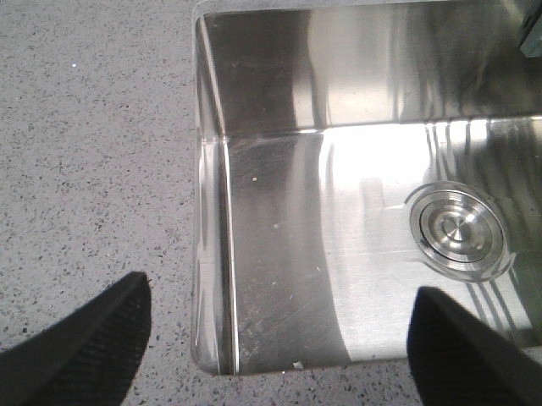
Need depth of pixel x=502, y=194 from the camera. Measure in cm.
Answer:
53.4 centimetres
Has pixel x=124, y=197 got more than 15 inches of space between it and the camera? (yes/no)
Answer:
No
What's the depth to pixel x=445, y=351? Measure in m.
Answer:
0.094 metres
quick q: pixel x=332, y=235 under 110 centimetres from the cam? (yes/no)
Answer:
Yes
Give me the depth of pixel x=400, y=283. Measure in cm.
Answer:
46.9 centimetres
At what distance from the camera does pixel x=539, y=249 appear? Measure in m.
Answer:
0.494 metres
